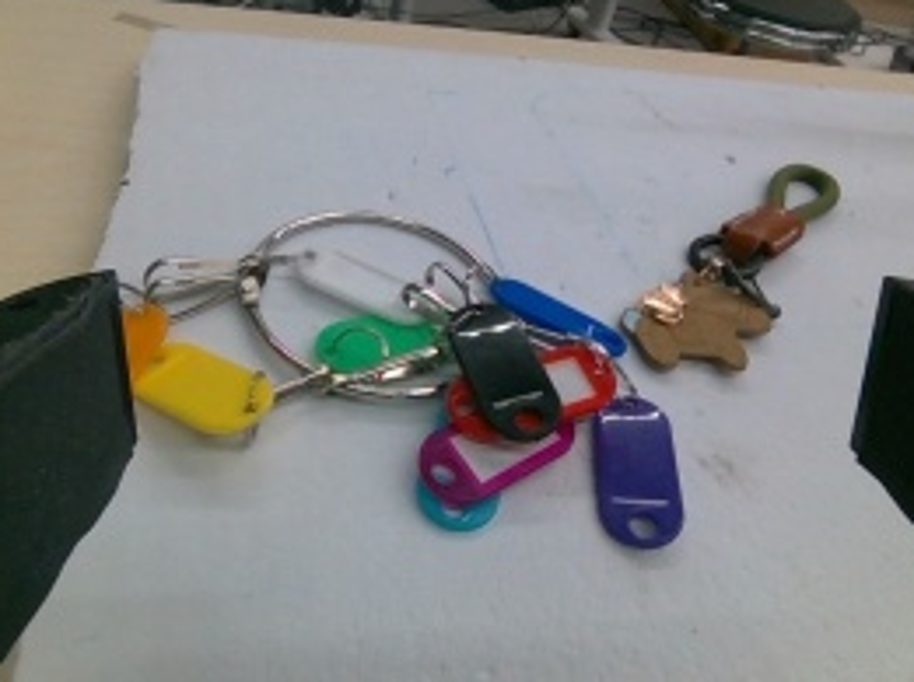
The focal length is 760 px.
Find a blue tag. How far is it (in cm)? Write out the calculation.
Location: (642, 505)
Edges: (598, 475), (678, 469)
Size in the image = √((678 − 598)² + (475 − 469)²) = 80 px
Actual size ≈ 2.2 cm
Distance from the camera = focal length × actual size ÷ size in the image = 760 × 2.2 ÷ 80 = 20.9 cm
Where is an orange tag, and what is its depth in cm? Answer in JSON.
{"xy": [145, 320], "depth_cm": 20.7}
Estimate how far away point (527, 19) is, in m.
2.235
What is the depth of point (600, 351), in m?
0.221
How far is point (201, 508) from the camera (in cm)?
18.0
